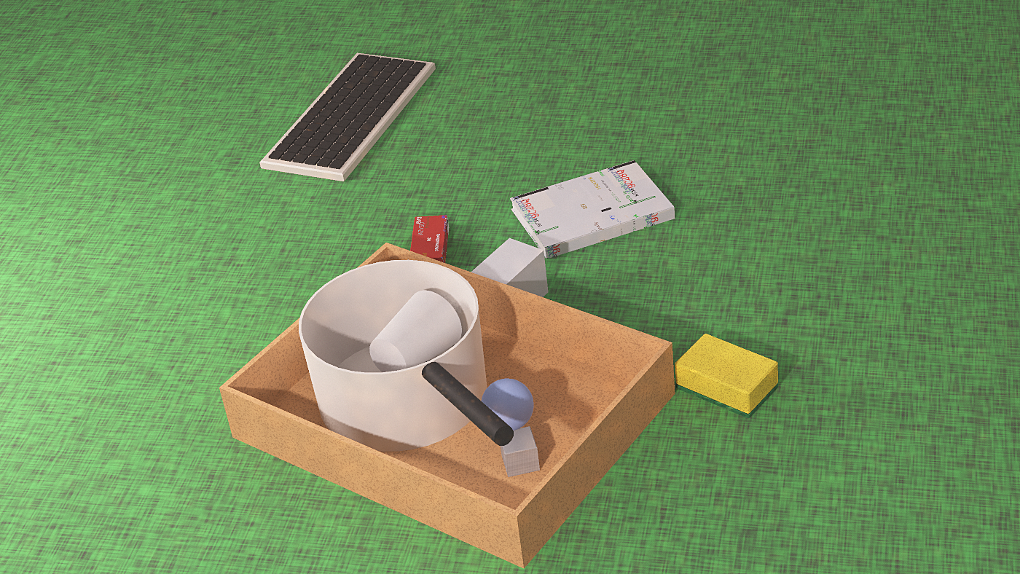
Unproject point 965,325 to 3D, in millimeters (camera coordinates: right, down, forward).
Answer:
(521, 44, 1932)

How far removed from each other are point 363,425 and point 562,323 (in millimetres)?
259

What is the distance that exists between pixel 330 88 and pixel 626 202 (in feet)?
1.77

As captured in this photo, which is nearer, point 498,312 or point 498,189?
point 498,312

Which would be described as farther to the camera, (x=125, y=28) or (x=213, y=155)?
(x=125, y=28)

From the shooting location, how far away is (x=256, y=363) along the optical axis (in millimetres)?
1890

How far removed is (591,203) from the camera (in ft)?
7.10

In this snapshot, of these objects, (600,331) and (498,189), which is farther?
(498,189)

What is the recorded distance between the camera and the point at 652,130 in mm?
2316

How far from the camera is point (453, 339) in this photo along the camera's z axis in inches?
75.42

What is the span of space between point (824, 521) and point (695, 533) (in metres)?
0.13

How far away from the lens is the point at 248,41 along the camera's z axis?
262.8cm

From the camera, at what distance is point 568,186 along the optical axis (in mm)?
2199

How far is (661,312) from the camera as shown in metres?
2.00

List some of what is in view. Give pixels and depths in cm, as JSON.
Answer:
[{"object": "sponge", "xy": [726, 375], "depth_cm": 184.8}, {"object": "book", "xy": [591, 209], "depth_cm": 215.3}]

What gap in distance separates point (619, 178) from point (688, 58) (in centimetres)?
34.1

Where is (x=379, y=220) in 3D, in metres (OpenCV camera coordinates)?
(-0.171, -0.087, 2.212)

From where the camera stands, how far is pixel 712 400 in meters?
1.87
